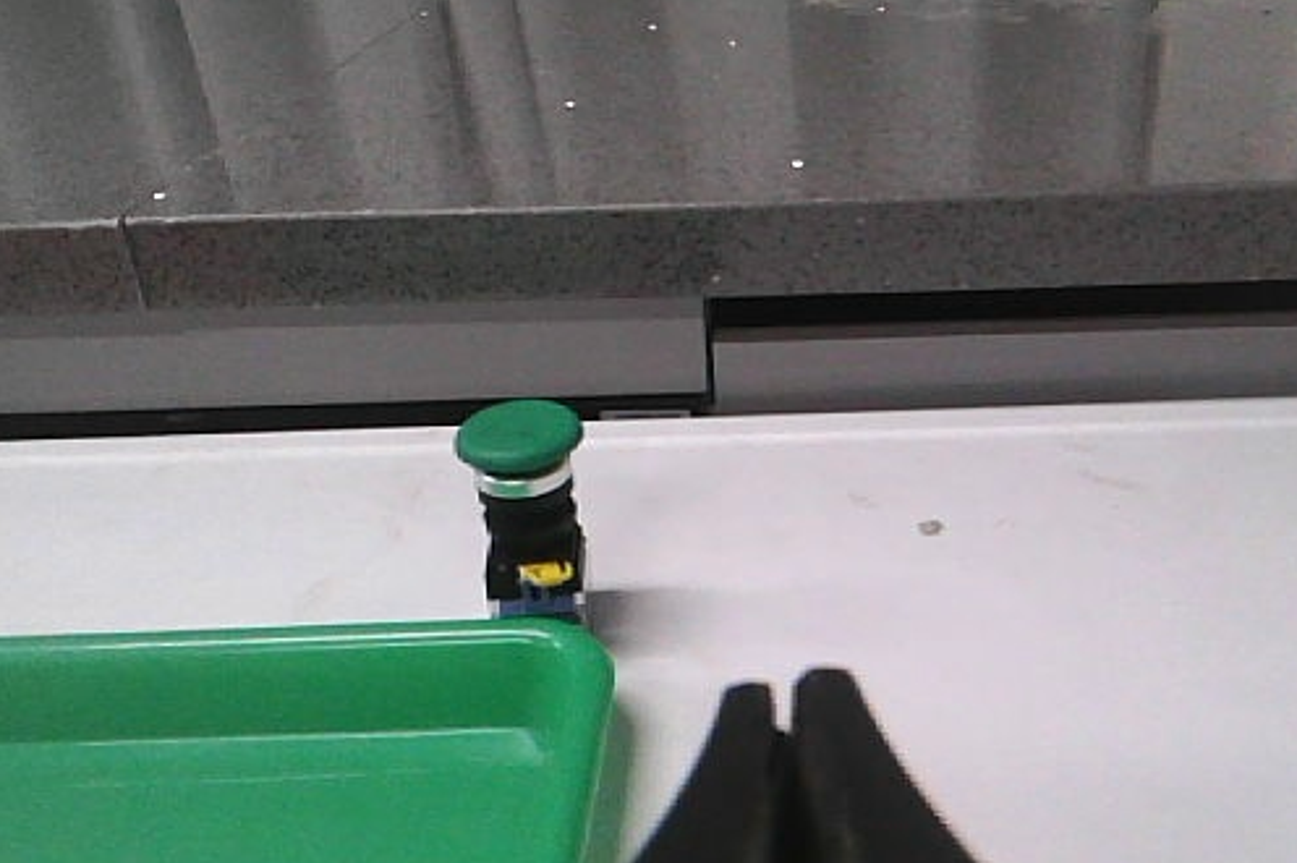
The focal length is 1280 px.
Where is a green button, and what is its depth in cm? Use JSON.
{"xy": [519, 438], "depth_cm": 38.9}
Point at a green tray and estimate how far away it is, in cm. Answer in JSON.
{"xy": [247, 851], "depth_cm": 34.9}
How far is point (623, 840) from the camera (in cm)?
34.6
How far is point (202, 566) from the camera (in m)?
0.476
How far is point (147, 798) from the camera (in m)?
0.369
